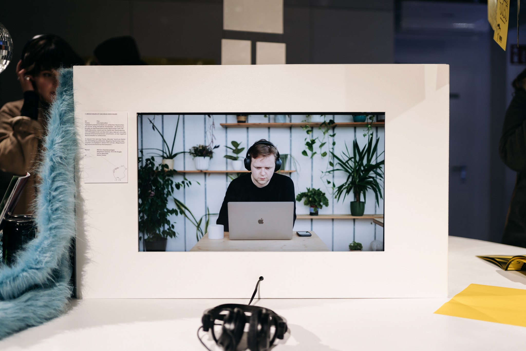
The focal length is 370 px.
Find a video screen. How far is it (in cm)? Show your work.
Pixel: (261, 181)
Edges: (139, 183), (383, 181)
Span in the image = √((383 − 139)² + (183 − 181)²) = 244 px
Physical span ≈ 66.3 cm
Depth = focal length × physical span / span in the image = 370 × 66.3 / 244 = 100.5 cm
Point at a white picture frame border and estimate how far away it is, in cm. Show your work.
Pixel: (268, 96)
Edges: (78, 190), (446, 174)
Span in the image = √((446 − 78)² + (190 − 174)²) = 368 px
Physical span ≈ 98.6 cm
Depth = focal length × physical span / span in the image = 370 × 98.6 / 368 = 99.1 cm
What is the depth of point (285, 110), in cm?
99.1
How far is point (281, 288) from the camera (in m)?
0.995
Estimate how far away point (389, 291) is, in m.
0.990
